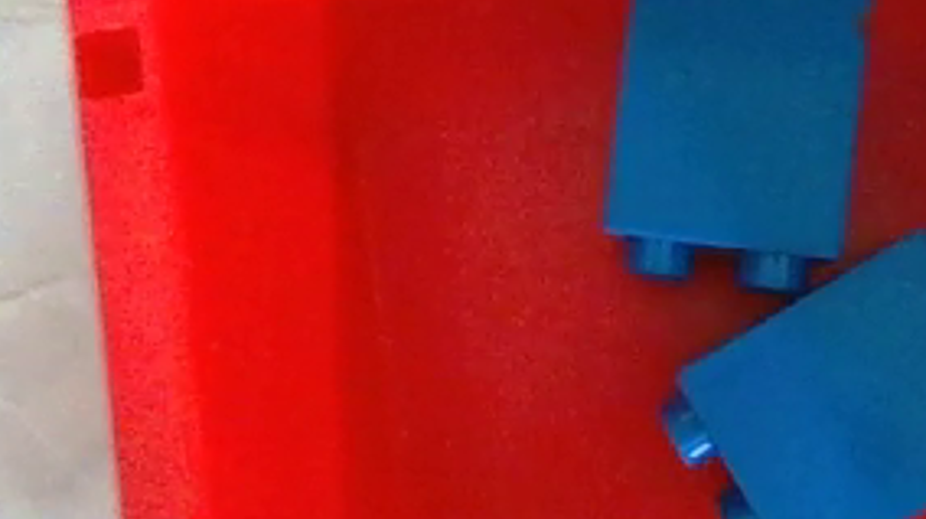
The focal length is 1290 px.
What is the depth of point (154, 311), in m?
0.128
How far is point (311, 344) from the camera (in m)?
0.171
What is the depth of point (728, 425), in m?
0.167
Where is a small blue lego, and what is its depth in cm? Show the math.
Pixel: (862, 406)
Edges: (787, 311), (908, 516)
Span in pixels = √((908 − 787)² + (516 − 311)²) = 238 px
Physical span ≈ 3.1 cm
Distance = focal length × physical span / span in pixels = 1290 × 3.1 / 238 = 16.8 cm
